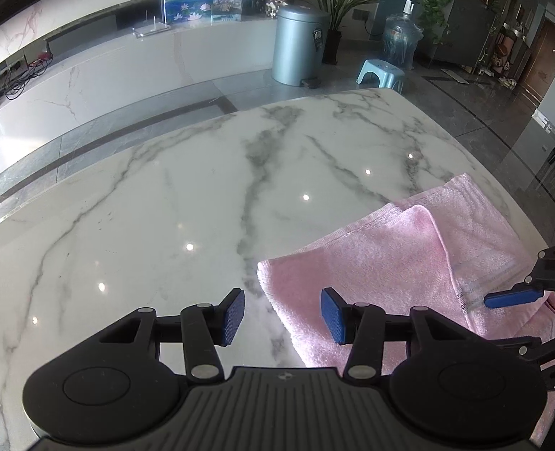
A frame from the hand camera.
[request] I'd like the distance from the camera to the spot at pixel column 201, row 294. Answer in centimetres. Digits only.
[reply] 19.0
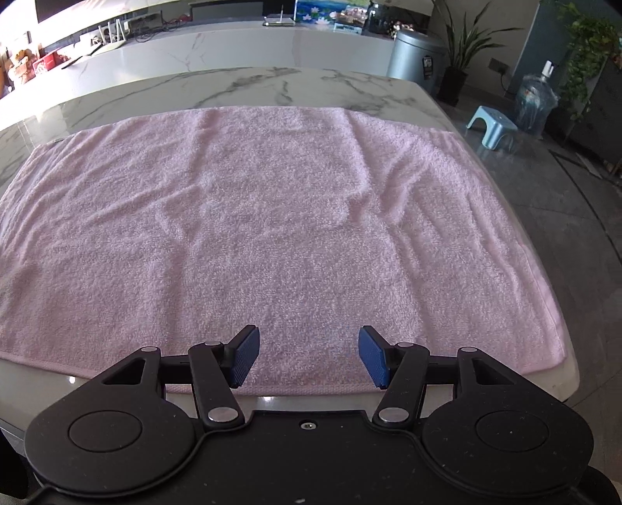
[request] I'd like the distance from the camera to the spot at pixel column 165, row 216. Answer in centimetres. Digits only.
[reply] 23.2
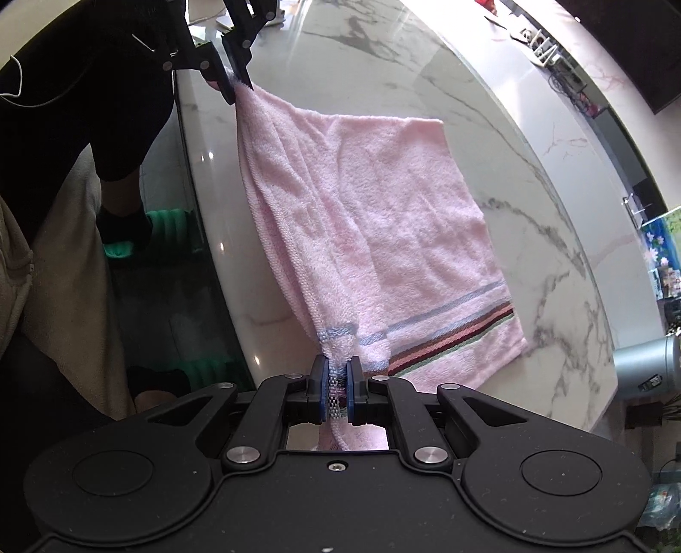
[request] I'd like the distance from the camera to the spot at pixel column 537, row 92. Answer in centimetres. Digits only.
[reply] 118.0
